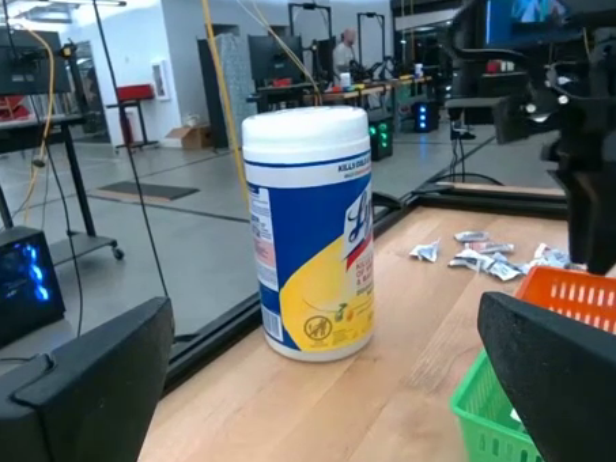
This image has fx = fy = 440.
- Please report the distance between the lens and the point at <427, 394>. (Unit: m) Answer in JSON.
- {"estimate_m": 0.345}
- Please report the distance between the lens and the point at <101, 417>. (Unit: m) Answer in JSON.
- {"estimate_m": 0.071}
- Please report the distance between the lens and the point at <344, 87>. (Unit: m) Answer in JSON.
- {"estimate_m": 4.155}
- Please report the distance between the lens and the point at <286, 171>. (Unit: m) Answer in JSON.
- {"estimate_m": 0.316}
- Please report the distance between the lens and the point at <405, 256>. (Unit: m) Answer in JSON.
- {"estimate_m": 0.599}
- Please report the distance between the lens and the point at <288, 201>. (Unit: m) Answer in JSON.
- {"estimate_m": 0.323}
